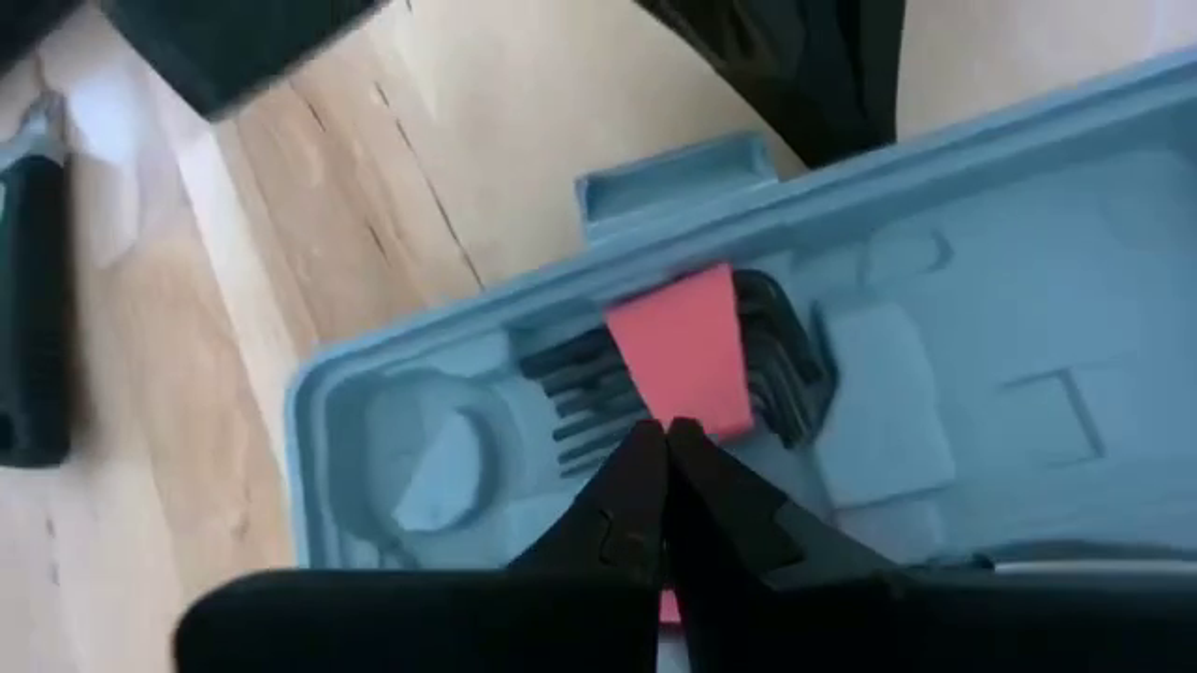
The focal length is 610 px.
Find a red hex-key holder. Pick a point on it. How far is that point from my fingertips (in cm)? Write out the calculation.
Where the fingertips would meet: at (659, 442), depth ≈ 10.9 cm
Red hex-key holder: at (696, 384), depth ≈ 11.0 cm
Forward = object depth − fingertip depth = 11.0 − 10.9 = 0.1 cm
Right of the fingertips ≈ 0.7 cm
Down from the fingertips ≈ -1.0 cm
Total distance = √(forward² + right² + down²) = √(0.1² + 0.7² + (-1.0)²) = 1.2 cm
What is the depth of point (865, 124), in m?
0.121
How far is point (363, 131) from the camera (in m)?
0.183
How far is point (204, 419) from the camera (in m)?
0.182
